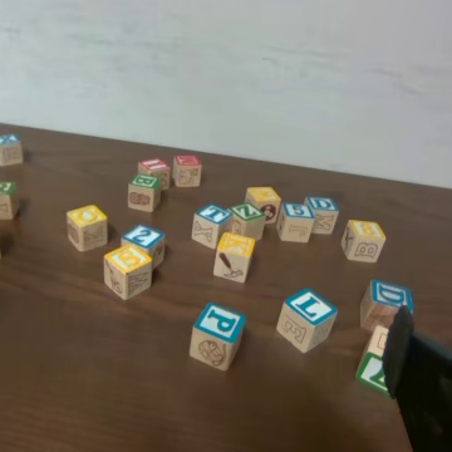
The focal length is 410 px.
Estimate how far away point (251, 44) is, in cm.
53.4
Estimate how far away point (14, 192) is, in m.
0.428
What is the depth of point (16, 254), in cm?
38.1
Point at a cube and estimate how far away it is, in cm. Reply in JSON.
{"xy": [216, 334], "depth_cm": 27.9}
